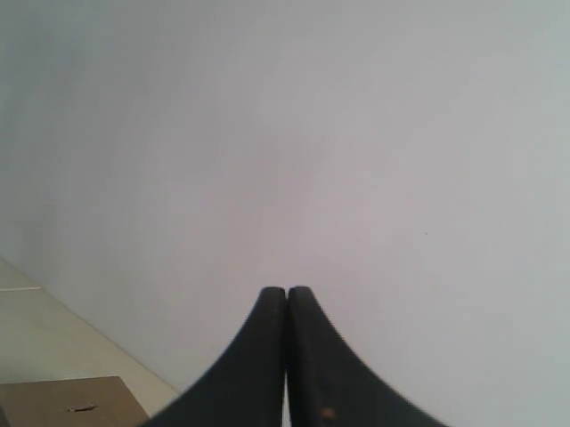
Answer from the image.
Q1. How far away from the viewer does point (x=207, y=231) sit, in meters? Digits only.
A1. 0.930

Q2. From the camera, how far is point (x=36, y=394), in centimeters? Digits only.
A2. 60.7

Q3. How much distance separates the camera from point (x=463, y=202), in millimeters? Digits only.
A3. 721

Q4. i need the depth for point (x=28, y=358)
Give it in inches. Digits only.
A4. 33.3

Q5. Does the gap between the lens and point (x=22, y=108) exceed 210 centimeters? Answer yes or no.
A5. no

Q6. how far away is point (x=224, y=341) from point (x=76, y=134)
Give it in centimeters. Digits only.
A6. 62.3

